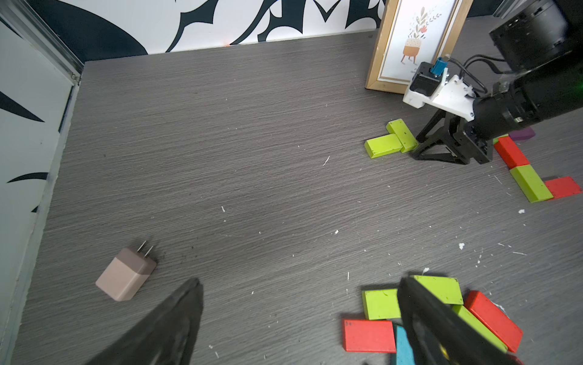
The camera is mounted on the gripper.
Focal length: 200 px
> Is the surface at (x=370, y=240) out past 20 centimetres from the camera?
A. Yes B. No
A.
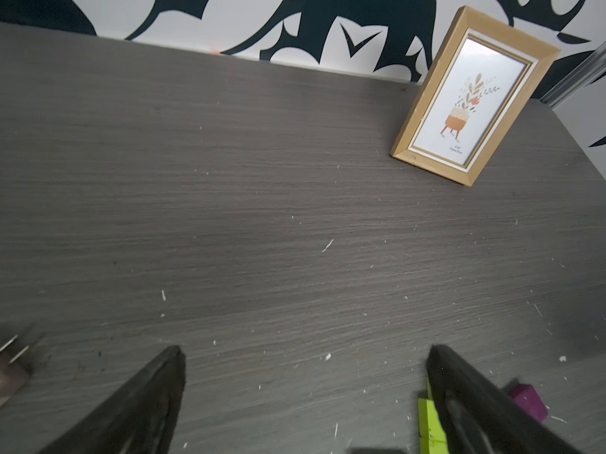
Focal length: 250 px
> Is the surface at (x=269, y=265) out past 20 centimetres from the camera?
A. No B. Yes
B.
